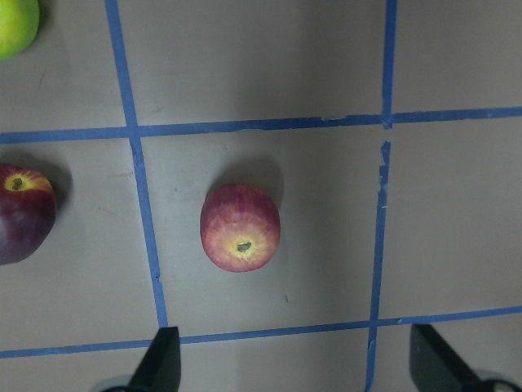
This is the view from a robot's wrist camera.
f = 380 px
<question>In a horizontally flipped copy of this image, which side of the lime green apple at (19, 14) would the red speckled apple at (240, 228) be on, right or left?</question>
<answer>Left</answer>
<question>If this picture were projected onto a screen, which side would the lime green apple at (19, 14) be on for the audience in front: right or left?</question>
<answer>Left</answer>
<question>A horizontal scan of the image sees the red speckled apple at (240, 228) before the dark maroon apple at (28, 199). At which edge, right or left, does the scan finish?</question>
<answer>Left</answer>
